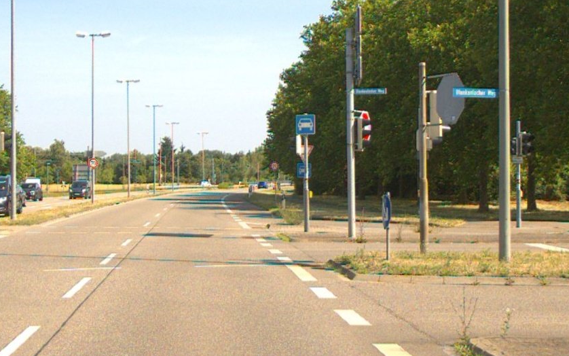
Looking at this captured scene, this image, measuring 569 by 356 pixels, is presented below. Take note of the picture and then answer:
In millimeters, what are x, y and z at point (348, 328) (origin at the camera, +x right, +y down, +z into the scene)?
(695, 1562, 12065)

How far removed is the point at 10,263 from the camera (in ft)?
67.6

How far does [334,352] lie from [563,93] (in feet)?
126

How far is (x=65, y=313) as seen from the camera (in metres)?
12.9

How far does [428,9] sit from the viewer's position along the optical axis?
60.6 metres

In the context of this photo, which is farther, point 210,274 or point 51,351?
point 210,274

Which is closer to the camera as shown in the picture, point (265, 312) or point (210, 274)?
point (265, 312)

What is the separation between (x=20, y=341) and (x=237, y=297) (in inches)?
192

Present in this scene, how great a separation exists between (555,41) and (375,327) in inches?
1529

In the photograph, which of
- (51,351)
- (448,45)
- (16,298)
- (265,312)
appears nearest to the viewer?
(51,351)

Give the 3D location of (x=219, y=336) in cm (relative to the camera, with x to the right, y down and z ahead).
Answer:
(-66, 154, 1117)

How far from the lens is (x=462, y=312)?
44.6 ft

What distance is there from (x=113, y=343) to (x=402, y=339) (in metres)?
2.95

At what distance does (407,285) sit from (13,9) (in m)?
25.4

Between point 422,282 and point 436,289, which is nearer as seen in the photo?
point 436,289

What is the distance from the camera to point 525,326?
1246 centimetres

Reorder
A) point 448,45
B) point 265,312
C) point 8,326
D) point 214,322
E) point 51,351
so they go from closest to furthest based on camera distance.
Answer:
1. point 51,351
2. point 8,326
3. point 214,322
4. point 265,312
5. point 448,45

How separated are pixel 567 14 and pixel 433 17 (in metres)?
17.2

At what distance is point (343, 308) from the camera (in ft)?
45.7

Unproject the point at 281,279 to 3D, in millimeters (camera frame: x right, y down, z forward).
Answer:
(-56, 1567, 17761)

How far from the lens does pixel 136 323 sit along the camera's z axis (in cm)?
1213

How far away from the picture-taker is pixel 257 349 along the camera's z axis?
10.4 metres

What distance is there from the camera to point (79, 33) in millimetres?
67702
